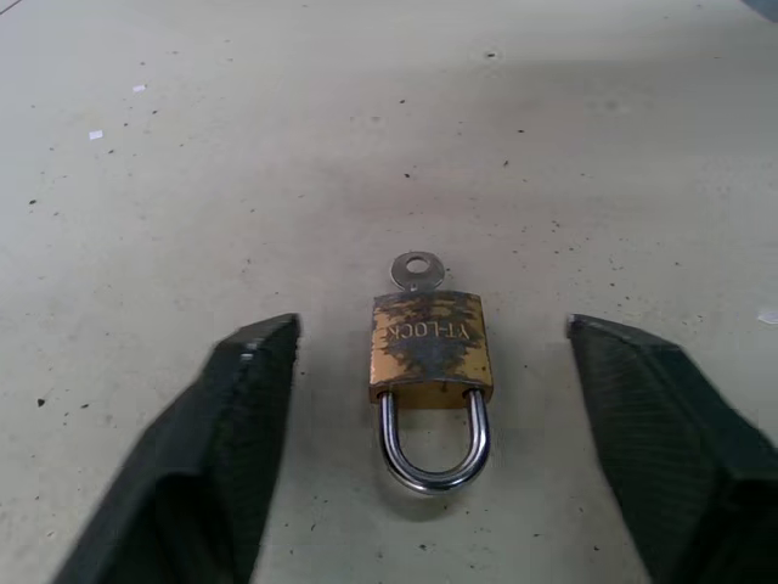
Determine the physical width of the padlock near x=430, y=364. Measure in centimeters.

I'd put it at 2.2 centimeters.

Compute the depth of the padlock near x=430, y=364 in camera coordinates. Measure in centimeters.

Looks like 9.0 centimeters.

